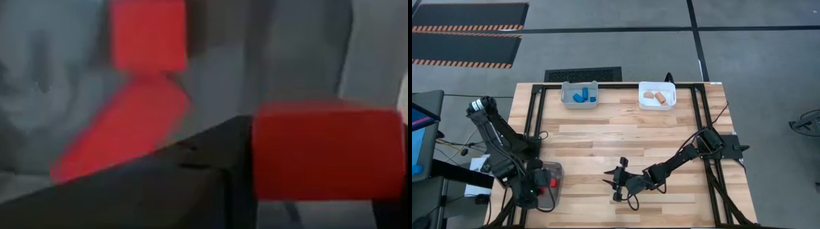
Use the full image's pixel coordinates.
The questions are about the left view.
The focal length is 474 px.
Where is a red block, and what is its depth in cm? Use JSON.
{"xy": [328, 149], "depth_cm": 8.3}
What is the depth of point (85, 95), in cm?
22.7
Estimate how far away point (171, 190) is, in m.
0.065
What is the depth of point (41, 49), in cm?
21.9
